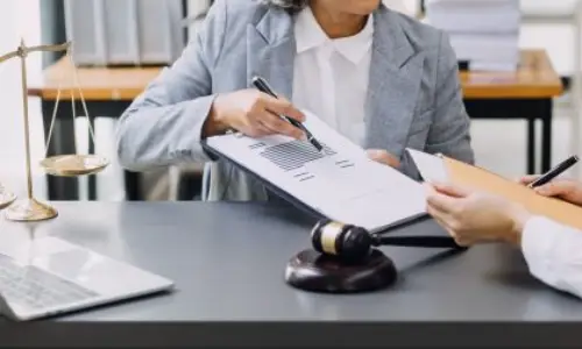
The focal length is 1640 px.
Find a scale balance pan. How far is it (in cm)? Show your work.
Location: (75, 164)
Edges: (41, 165), (108, 163)
Size in the image = sqrt((108 - 41)^2 + (165 - 163)^2) = 67 px
True size ≈ 8.6 cm
Depth = focal length * true size / size in the image = 1640 * 8.6 / 67 = 210.5 cm
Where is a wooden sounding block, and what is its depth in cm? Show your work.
Location: (340, 272)
Edges: (285, 272), (397, 273)
Size in the image = sqrt((397 - 285)^2 + (273 - 272)^2) = 112 px
True size ≈ 11.8 cm
Depth = focal length * true size / size in the image = 1640 * 11.8 / 112 = 172.8 cm
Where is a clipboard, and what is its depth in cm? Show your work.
Location: (299, 201)
Edges: (201, 145), (427, 218)
Size in the image = sqrt((427 - 201)^2 + (218 - 145)^2) = 237 px
True size ≈ 28.1 cm
Depth = focal length * true size / size in the image = 1640 * 28.1 / 237 = 194.4 cm
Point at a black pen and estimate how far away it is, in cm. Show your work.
Location: (292, 121)
Edges: (254, 77), (321, 150)
Size in the image = sqrt((321 - 254)^2 + (150 - 77)^2) = 99 px
True size ≈ 12.7 cm
Depth = focal length * true size / size in the image = 1640 * 12.7 / 99 = 210.4 cm
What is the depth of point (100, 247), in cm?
186.8
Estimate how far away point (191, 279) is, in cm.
175.6
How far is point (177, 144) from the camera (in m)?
2.131
